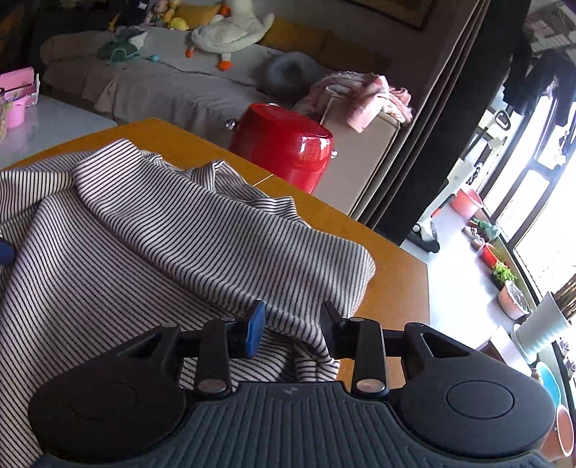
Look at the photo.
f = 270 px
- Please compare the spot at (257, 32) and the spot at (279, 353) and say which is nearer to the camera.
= spot at (279, 353)
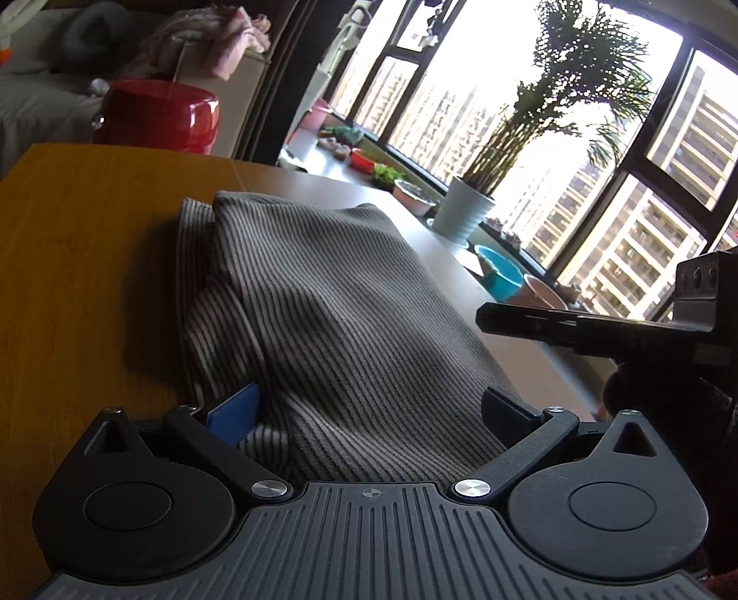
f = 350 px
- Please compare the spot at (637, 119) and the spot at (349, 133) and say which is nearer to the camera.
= spot at (637, 119)
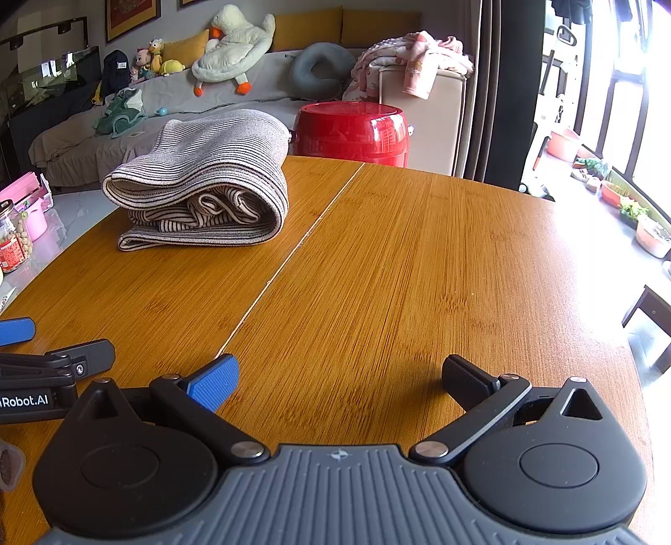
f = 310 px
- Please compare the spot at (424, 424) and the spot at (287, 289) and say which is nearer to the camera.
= spot at (424, 424)
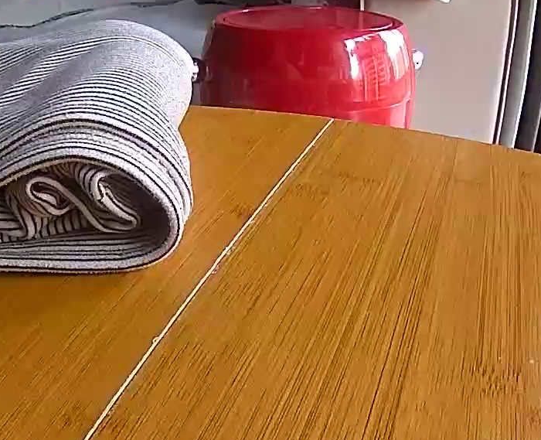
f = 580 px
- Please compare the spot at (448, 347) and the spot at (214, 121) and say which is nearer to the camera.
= spot at (448, 347)
